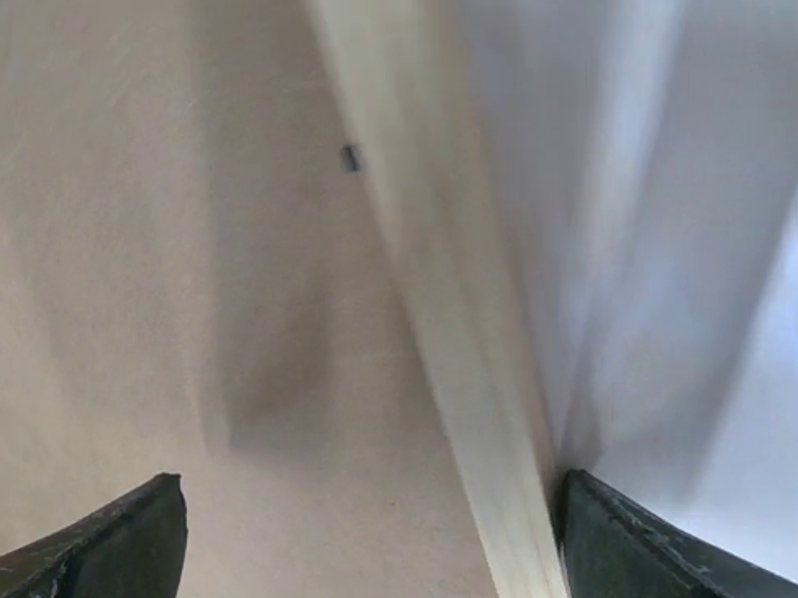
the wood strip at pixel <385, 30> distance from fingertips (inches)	3
